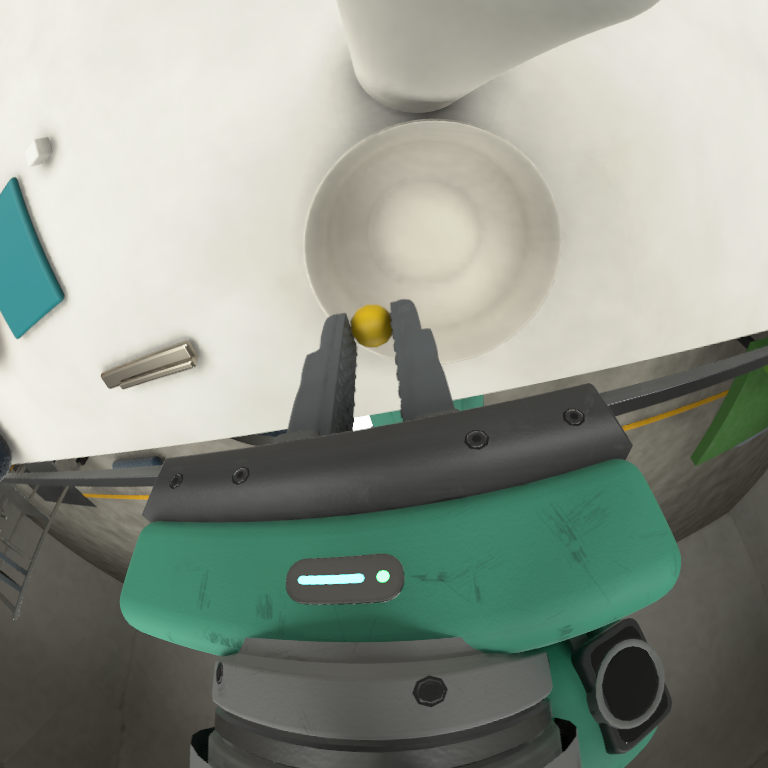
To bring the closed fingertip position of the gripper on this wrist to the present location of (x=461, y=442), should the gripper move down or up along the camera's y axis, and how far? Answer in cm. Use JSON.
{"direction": "down", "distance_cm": 3.8}

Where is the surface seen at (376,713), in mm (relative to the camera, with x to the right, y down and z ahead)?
(-1, 36, 23)

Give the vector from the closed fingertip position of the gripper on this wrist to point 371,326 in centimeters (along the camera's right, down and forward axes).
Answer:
(0.0, 0.3, -1.3)

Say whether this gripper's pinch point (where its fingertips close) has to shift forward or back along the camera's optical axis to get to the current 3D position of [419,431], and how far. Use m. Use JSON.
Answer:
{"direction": "back", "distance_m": 0.085}

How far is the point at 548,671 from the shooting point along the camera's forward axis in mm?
34

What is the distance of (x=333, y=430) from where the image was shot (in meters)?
0.092

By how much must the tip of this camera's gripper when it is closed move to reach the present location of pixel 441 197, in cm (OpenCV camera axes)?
(5.1, -12.2, 8.1)

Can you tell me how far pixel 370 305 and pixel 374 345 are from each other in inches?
0.71

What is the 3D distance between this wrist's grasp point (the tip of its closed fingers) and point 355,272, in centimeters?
12.8

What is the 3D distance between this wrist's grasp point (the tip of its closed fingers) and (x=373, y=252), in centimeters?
13.9

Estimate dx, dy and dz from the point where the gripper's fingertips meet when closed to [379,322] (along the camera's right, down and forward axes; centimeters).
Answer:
(0.3, 0.1, -1.3)

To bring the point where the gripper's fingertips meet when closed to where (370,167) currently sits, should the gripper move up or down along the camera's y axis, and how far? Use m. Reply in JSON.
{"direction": "up", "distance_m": 0.128}

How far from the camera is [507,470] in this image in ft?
0.174

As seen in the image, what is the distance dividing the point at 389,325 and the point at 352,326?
16 millimetres

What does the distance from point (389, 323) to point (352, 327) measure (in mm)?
16

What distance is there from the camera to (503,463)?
0.178ft

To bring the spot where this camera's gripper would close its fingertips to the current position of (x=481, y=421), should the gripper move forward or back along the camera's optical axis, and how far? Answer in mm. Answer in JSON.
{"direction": "back", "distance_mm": 87}

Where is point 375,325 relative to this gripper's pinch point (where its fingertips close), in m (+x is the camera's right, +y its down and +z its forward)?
(0.002, 0.002, -0.013)

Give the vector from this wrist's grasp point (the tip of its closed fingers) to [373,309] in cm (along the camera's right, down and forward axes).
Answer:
(0.1, -0.5, -1.1)

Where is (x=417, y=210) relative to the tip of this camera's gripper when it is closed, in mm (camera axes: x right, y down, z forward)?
(32, -113, 88)
